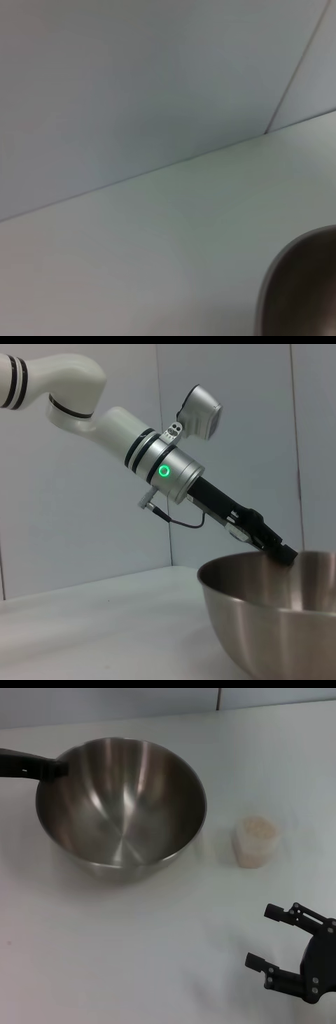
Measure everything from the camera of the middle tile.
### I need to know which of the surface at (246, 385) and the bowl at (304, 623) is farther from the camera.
surface at (246, 385)

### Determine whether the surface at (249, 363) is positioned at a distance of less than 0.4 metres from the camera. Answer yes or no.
no

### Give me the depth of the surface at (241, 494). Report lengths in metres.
0.83

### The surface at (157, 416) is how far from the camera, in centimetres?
101

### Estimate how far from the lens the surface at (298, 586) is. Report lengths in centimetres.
49

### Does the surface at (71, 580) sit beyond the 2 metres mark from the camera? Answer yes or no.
no

